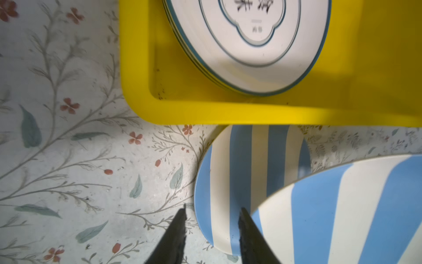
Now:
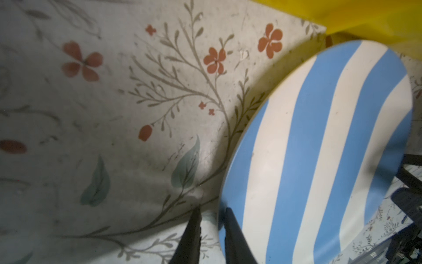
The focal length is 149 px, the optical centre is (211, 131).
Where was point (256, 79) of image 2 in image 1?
[208, 134]
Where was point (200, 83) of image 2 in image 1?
[181, 139]
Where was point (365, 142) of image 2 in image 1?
[283, 160]
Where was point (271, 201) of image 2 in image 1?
[225, 196]
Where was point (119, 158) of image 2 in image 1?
[146, 175]
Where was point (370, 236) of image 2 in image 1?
hidden
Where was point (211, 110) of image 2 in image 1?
[187, 150]
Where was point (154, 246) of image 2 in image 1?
[161, 222]
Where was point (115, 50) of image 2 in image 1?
[147, 132]
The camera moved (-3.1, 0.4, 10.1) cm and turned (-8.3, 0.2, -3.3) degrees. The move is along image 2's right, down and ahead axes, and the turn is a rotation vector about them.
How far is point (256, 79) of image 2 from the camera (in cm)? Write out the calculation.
In image 1: (208, 134)
Lens distortion: small
Corrected for the turn = (208, 134) rotated by (8.3, -0.2, 3.3) degrees = (208, 112)
Disparity in x = 208 − 256 = -48 px
Pixels from centre = 208 − 211 = -3 px
Depth = (focal length × move right − pixels from centre × move ahead) / disparity = (149 × (-3.1) − (-3) × 10.1) / (-48) = (-461.9 − (-30.3)) / (-48) = -431.6 / (-48) = 9.0 cm
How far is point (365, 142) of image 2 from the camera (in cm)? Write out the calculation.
In image 1: (283, 160)
Lens distortion: small
Corrected for the turn = (283, 160) rotated by (8.3, -0.2, 3.3) degrees = (280, 142)
Disparity in x = 280 − 365 = -85 px
Pixels from centre = 280 − 211 = 69 px
Depth = (focal length × move right − pixels from centre × move ahead) / disparity = (149 × (-3.1) − 69 × 10.1) / (-85) = (-461.9 − 696.9) / (-85) = -1158.8 / (-85) = 13.6 cm
